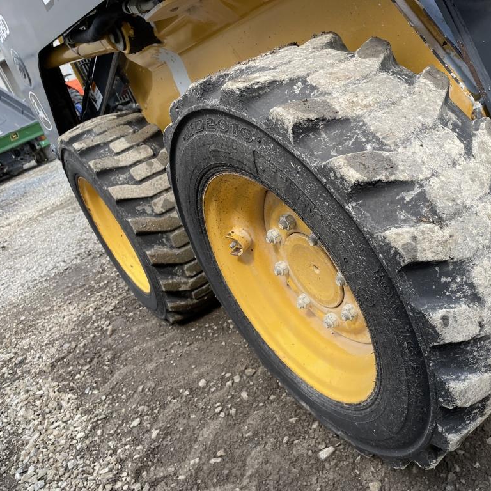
1. Whats the length of the wheel hub at <289, 288>
No need to be exact. Reply in plain English.
The object referred to as the wheel hub at <289, 288> is roughly 20 in long.
2. Which is the more distant of the wheel hub at <289, 288> and the tire sidewall at <344, 246>? Reply in plain English.
In this photo, of the wheel hub at <289, 288> and the tire sidewall at <344, 246>, the more distant one is the wheel hub.
